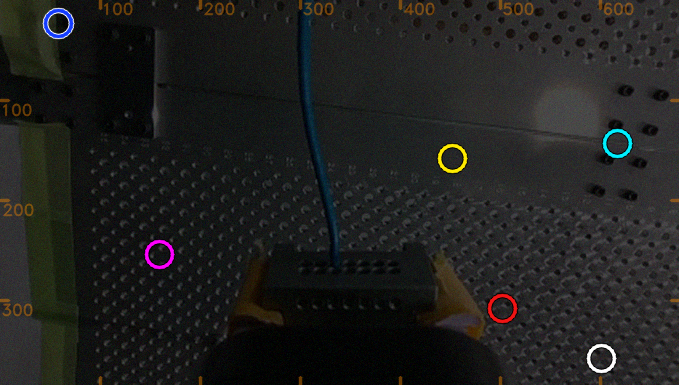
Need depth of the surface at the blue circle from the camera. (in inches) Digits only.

17.2

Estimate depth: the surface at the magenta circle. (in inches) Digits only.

19.4

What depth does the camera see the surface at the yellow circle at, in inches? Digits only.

17.6

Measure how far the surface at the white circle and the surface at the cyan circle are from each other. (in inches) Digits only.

8.6

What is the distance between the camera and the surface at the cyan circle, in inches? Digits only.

17.1

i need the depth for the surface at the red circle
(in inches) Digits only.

19.1

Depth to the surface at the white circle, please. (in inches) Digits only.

19.4

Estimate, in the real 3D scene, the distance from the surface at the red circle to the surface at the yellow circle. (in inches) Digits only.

6.4

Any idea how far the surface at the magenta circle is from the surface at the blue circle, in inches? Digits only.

9.1

